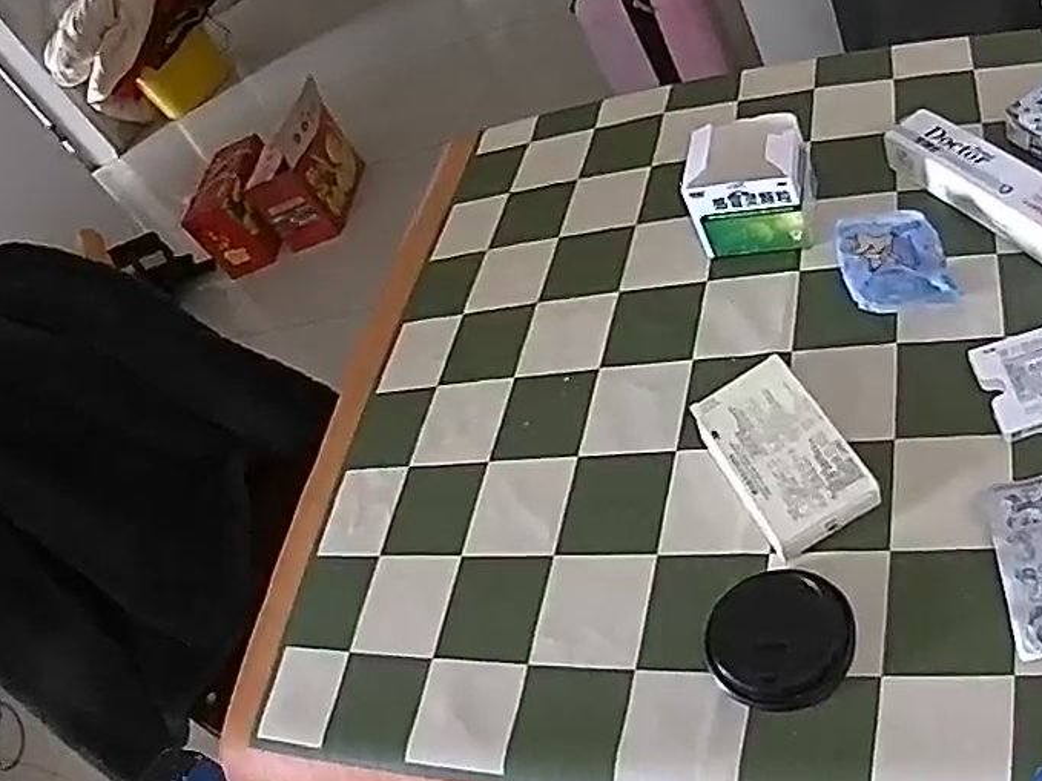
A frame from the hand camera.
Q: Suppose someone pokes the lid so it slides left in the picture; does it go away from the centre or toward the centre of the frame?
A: Toward the centre
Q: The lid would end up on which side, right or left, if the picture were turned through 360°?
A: Right
